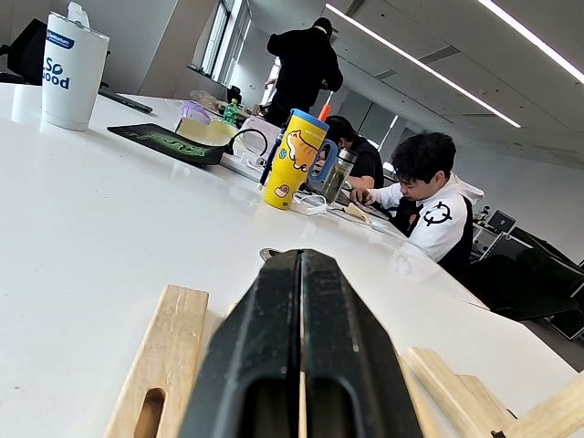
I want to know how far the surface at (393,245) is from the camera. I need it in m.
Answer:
0.832
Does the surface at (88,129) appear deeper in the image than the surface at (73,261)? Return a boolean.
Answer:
true
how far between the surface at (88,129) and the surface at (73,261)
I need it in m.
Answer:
0.441
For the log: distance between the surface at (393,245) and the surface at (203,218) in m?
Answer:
0.604
